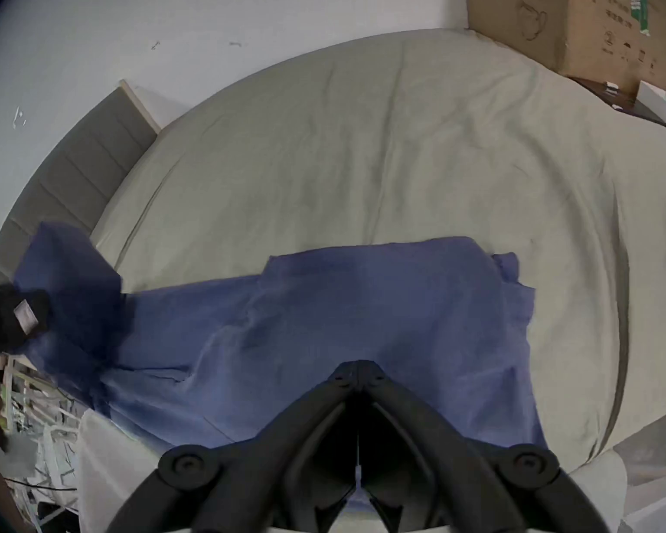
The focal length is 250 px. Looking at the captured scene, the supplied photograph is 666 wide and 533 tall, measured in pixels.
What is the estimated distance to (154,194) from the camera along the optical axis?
44.3 cm

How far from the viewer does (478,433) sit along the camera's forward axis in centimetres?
9.6

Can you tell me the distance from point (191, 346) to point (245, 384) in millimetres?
76

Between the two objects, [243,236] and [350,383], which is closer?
[350,383]

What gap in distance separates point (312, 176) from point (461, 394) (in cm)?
25.2

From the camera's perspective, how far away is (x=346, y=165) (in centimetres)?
26.1

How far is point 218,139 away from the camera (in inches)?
17.78

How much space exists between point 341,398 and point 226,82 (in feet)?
4.05

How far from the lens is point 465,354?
4.56 inches

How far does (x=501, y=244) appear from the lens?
16.0 cm

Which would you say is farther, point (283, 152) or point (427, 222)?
point (283, 152)

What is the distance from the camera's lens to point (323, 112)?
13.76 inches

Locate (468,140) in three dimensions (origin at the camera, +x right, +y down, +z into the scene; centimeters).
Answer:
(14.9, -14.2, 22.4)

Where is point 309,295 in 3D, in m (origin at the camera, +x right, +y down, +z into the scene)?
(-0.017, 0.021, 0.178)

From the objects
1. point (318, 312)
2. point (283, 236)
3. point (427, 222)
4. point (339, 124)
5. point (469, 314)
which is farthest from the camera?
point (339, 124)

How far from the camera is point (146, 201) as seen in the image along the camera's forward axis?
0.45 m

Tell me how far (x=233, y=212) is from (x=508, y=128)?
1.169 feet

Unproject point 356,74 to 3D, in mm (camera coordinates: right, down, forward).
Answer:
(41, -406, 417)

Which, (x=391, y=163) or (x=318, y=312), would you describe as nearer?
(x=318, y=312)

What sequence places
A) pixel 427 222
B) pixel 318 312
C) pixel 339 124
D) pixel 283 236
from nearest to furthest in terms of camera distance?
1. pixel 318 312
2. pixel 427 222
3. pixel 283 236
4. pixel 339 124

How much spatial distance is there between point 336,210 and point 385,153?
0.09m

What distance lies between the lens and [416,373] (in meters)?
0.12

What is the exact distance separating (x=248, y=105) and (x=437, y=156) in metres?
0.53
